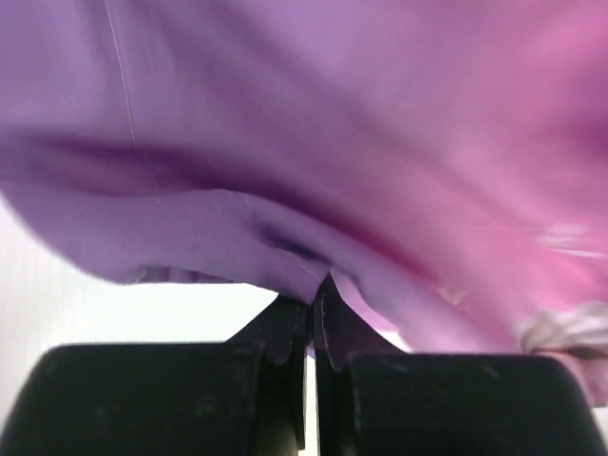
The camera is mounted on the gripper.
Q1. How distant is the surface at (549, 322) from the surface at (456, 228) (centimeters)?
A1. 8.9 centimeters

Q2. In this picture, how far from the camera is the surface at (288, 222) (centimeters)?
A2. 13.4 centimeters

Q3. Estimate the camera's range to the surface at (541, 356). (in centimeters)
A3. 3.3 centimeters

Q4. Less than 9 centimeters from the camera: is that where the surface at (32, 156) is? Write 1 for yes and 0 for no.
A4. 0

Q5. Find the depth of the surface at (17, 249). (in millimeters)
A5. 161 millimeters

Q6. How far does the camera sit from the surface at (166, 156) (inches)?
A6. 5.4 inches

